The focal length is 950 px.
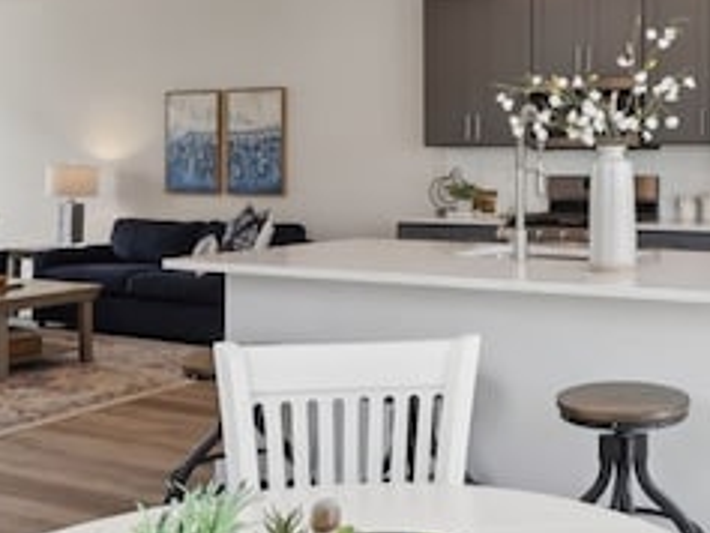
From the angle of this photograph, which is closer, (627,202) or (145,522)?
(145,522)

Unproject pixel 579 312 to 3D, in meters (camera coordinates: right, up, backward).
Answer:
(0.70, -0.15, -2.93)

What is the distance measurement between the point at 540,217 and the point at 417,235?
83 cm

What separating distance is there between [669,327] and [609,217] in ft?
1.42

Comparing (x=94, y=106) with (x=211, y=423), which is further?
(x=94, y=106)

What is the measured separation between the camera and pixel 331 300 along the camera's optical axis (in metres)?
3.45

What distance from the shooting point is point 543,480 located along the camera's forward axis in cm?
306

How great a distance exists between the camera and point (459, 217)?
638cm

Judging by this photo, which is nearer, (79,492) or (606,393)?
(606,393)

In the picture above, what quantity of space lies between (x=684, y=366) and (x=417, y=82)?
14.1 feet

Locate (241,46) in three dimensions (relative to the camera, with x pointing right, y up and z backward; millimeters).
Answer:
(-831, 1716, -7697)

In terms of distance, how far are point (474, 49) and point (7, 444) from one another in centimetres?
328

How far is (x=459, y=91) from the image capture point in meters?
6.08

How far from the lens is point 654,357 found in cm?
278

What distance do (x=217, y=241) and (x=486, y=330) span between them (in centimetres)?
432

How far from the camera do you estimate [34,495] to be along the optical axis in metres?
4.06

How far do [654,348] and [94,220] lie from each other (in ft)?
22.2

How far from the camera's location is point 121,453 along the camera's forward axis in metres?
4.52

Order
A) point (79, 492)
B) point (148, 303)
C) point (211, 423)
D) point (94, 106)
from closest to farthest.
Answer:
point (79, 492)
point (211, 423)
point (148, 303)
point (94, 106)

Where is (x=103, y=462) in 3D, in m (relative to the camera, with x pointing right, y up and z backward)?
(-0.97, -0.79, -4.41)

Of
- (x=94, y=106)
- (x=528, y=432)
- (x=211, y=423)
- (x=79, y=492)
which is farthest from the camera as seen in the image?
(x=94, y=106)

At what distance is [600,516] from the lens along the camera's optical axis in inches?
53.0

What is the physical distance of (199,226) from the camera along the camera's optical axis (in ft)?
25.0
